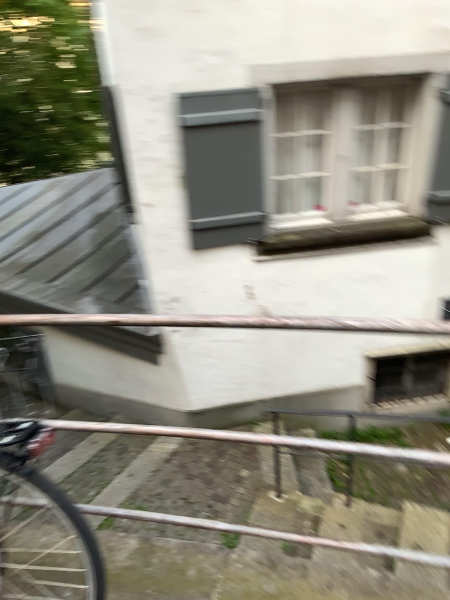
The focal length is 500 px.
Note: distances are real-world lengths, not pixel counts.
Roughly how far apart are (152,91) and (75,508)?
309cm

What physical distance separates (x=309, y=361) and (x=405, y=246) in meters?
1.38

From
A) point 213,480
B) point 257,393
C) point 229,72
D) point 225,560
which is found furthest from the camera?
point 257,393

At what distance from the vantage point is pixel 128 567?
163 centimetres

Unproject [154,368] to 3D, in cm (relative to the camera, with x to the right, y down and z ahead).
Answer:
(-69, 68, 484)

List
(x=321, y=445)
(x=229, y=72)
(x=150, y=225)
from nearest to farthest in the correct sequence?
(x=321, y=445) < (x=229, y=72) < (x=150, y=225)

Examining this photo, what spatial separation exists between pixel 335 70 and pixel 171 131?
1301 millimetres

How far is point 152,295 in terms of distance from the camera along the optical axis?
4367mm

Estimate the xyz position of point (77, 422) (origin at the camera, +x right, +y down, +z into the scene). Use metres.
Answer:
(-0.43, 0.36, 1.43)

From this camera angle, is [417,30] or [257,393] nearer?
[417,30]

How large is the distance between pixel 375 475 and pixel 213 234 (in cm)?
272

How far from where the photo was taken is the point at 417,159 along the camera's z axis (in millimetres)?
4199

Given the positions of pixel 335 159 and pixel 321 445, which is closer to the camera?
pixel 321 445

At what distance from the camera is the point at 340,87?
13.1 feet

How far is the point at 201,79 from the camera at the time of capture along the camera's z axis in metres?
3.64

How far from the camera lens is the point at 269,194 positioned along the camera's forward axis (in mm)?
4289

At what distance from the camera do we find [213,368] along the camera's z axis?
184 inches

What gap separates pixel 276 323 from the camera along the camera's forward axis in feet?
3.55

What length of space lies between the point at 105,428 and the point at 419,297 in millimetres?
3863

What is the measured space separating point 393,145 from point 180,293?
224 cm

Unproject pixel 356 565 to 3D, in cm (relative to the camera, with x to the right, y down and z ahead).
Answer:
(41, 85, 158)

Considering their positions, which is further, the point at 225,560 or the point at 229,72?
the point at 229,72

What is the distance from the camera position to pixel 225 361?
4621 millimetres
